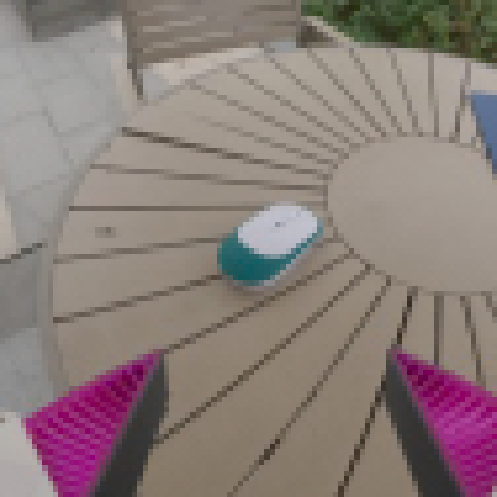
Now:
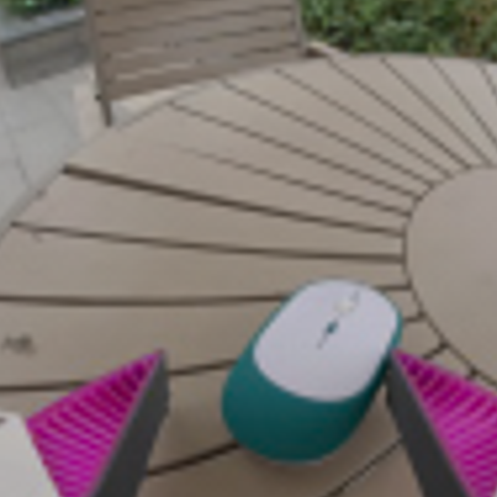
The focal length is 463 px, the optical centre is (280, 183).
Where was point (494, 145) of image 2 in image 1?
[412, 121]
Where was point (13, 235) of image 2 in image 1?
[92, 173]
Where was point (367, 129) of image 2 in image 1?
[323, 107]
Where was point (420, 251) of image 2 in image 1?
[337, 189]
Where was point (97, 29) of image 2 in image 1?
[128, 7]
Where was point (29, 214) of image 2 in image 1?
[100, 160]
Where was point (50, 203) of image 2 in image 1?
[114, 153]
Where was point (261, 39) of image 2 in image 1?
[266, 16]
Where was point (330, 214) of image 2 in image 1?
[286, 163]
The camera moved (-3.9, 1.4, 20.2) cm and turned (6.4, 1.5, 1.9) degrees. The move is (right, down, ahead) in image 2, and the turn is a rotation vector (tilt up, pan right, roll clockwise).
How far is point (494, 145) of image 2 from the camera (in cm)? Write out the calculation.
In image 1: (412, 121)
Lens distortion: too large to triangulate
Depth ≈ 38.2 cm
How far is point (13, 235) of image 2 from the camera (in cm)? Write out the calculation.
In image 1: (92, 173)
Lens distortion: too large to triangulate
Depth ≈ 28.0 cm
